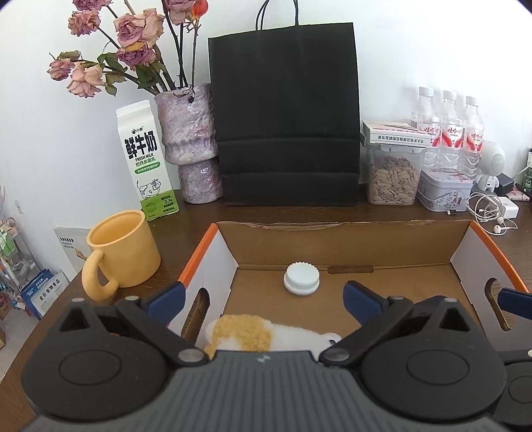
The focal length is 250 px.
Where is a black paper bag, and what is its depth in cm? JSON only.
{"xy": [286, 116], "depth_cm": 39.0}
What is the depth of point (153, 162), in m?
0.427
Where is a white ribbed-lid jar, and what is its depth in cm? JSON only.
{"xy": [302, 278], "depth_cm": 27.1}
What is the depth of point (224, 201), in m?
0.487
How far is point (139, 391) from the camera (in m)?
0.041
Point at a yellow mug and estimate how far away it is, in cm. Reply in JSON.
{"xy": [123, 249], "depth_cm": 27.9}
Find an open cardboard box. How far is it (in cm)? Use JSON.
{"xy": [346, 239], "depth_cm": 27.5}
